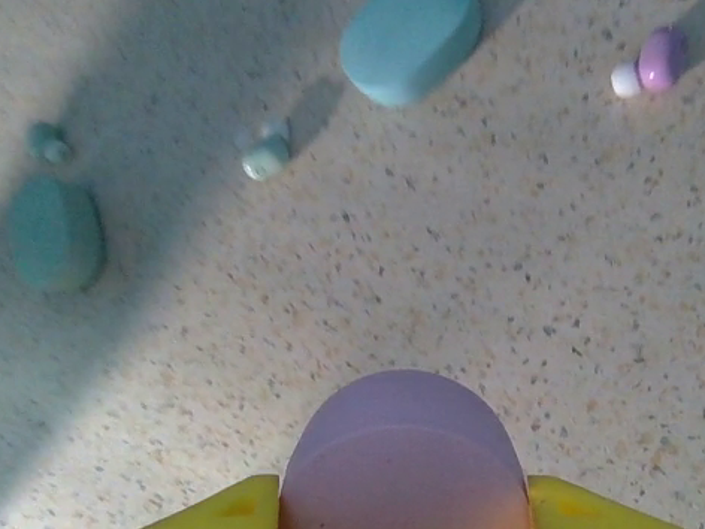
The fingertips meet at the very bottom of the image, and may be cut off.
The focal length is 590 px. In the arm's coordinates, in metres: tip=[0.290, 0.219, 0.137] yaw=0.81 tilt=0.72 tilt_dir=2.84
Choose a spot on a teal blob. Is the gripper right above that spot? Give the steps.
Teal blob: at (54, 230)
Going straight down, the gripper lands at: (408, 513)
Error right in the picture ≈ -0.222 m
Error up in the picture ≈ 0.100 m
Picture right, in the arm's axes = (cos(yaw), sin(yaw)) = (cos(0.81), sin(0.81)) = (0.689, 0.724)
Picture up, in the arm's axes = (-sin(yaw), cos(yaw)) = (-0.724, 0.689)
Move = error right · picture right + error up · picture up = -0.222 · (0.689, 0.724) + 0.100 · (-0.724, 0.689) = (-0.225, -0.092) m
Goal = tip + move = (0.290, 0.219) + (-0.225, -0.092) = (0.065, 0.127) m
Length of the move = √((-0.225)² + (-0.092)²) = 0.243 m
Lined up (within 0.02 m)? 0.243 ≥ 0.02, so no
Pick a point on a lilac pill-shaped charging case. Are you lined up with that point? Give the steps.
Lilac pill-shaped charging case: at (405, 477)
Going straight down, the gripper lands at: (408, 513)
Error right in the picture ≈ 0.004 m
Error up in the picture ≈ 0.007 m
Picture right, in the arm's axes = (cos(yaw), sin(yaw)) = (cos(0.81), sin(0.81)) = (0.689, 0.724)
Picture up, in the arm's axes = (-sin(yaw), cos(yaw)) = (-0.724, 0.689)
Move = error right · picture right + error up · picture up = 0.004 · (0.689, 0.724) + 0.007 · (-0.724, 0.689) = (-0.002, 0.008) m
Goal = tip + move = (0.290, 0.219) + (-0.002, 0.008) = (0.288, 0.227) m
Length of the move = √((-0.002)² + 0.008²) = 0.008 m
Lined up (within 0.02 m)? 0.008 < 0.02, so yes
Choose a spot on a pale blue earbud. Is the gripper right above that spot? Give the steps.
Pale blue earbud: at (266, 151)
Going straight down, the gripper lands at: (408, 513)
Error right in the picture ≈ -0.107 m
Error up in the picture ≈ 0.124 m
Picture right, in the arm's axes = (cos(yaw), sin(yaw)) = (cos(0.81), sin(0.81)) = (0.689, 0.724)
Picture up, in the arm's axes = (-sin(yaw), cos(yaw)) = (-0.724, 0.689)
Move = error right · picture right + error up · picture up = -0.107 · (0.689, 0.724) + 0.124 · (-0.724, 0.689) = (-0.163, 0.008) m
Goal = tip + move = (0.290, 0.219) + (-0.163, 0.008) = (0.127, 0.227) m
Length of the move = √((-0.163)² + 0.008²) = 0.163 m
Lined up (within 0.02 m)? 0.163 ≥ 0.02, so no
